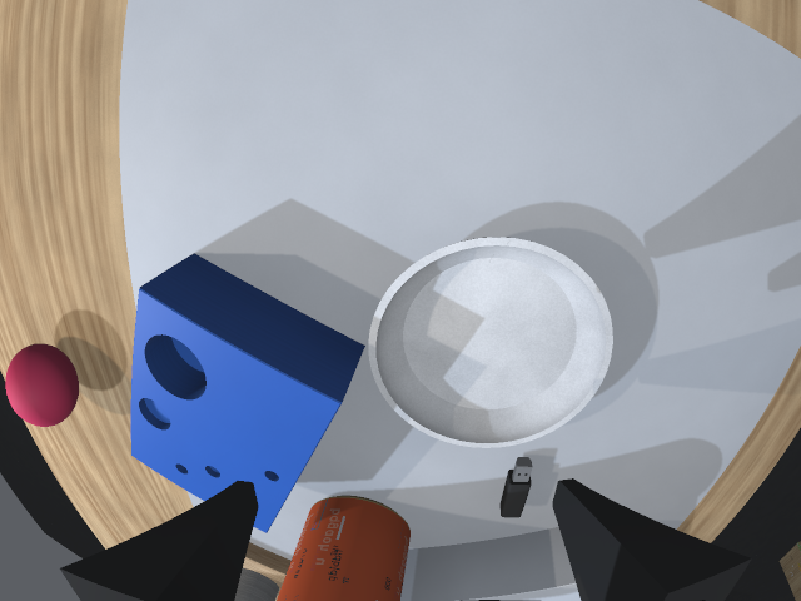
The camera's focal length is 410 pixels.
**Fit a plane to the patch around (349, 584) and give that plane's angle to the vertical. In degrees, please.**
About 0 degrees

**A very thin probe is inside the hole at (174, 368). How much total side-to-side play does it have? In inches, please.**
About 1.3 inches

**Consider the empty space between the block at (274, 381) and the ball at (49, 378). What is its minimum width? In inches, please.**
About 2.6 inches

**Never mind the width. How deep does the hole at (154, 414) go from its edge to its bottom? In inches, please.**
About 0.2 inches

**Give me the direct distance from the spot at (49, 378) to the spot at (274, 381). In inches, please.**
About 7.1 inches

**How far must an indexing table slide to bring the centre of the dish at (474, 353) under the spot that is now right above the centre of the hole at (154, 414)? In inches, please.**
About 6.0 inches

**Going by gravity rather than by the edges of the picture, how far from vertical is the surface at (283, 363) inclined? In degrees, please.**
About 1 degree

